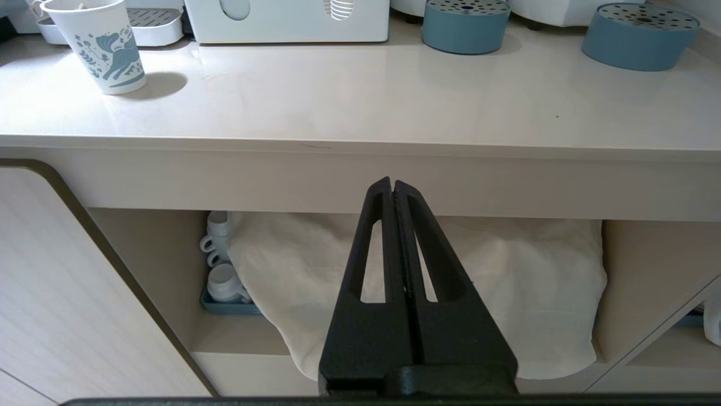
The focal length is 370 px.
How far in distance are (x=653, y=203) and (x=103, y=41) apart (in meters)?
0.601

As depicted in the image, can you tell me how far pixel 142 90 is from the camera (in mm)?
421

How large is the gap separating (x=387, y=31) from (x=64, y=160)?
42.4 cm

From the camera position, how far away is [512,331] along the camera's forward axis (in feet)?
2.176

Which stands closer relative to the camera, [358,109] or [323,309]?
[358,109]

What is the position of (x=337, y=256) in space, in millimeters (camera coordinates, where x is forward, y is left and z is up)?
(661, 44, -90)

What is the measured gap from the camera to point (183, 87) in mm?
426

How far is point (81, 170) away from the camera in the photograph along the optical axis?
0.387m

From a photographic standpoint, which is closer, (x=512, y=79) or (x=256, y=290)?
(x=512, y=79)

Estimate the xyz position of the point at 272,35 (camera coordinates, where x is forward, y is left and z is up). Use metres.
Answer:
(0.514, 0.125, 0.239)

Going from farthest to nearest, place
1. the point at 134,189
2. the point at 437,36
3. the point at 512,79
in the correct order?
1. the point at 437,36
2. the point at 512,79
3. the point at 134,189

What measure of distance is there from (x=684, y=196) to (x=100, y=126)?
1.986ft

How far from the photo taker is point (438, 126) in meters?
0.370

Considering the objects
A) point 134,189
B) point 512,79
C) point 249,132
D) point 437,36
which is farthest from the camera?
point 437,36

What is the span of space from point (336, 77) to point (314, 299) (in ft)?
1.340

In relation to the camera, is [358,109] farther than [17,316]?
No

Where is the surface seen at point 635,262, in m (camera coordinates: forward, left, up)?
(0.619, -0.465, -0.096)

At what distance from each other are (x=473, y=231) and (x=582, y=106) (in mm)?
287

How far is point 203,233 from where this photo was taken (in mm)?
738

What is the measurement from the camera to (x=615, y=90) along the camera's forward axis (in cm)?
43.0

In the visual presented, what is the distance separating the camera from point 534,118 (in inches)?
15.07

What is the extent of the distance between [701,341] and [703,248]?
368mm

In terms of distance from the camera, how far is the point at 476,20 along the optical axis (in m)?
0.480
